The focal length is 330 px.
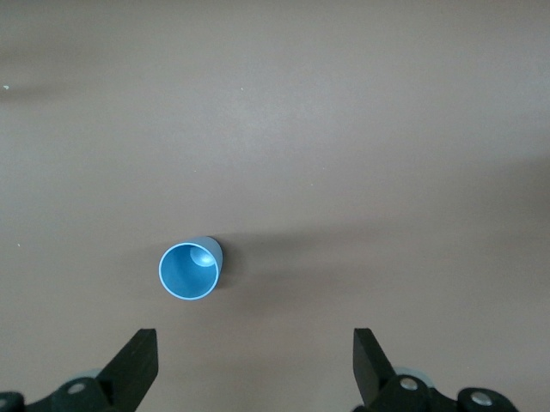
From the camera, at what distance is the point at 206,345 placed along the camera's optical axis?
0.574 m

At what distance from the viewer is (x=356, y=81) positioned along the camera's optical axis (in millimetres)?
518

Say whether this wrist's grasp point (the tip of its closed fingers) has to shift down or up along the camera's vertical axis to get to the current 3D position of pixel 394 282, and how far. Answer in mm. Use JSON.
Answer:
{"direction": "down", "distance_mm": 62}

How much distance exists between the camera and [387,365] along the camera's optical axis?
117 millimetres

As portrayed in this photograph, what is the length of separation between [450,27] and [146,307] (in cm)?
66.6

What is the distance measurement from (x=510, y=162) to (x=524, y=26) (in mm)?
208

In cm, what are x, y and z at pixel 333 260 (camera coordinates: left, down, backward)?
(-9.4, 8.5, -55.6)

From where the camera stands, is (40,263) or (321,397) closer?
(40,263)

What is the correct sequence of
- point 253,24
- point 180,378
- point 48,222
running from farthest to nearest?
point 180,378, point 48,222, point 253,24

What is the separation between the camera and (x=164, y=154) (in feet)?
1.734

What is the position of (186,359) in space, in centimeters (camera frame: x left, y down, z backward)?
(15.8, 26.1, -57.7)

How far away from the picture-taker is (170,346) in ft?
1.880

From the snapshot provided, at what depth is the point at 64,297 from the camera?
1.830ft

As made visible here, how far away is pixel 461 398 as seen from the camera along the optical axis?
96 millimetres

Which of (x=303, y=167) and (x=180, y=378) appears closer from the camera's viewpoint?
(x=303, y=167)

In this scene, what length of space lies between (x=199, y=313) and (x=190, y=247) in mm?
122

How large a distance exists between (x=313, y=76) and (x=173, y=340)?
495mm

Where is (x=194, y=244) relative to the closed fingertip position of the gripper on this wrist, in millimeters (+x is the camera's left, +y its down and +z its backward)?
(103, -15, -289)

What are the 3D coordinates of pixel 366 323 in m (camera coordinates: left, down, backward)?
(-0.153, 0.196, -0.572)

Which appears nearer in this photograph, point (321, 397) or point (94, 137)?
point (94, 137)

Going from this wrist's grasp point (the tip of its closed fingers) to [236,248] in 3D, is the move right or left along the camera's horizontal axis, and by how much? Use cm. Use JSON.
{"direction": "left", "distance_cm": 5.7}

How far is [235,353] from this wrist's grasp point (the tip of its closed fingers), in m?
0.457

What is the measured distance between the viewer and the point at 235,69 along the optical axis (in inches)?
20.19

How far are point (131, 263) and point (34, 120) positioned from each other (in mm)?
271

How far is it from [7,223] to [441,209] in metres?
0.713

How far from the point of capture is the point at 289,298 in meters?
0.564

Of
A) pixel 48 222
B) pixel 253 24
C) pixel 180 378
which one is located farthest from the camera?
pixel 180 378
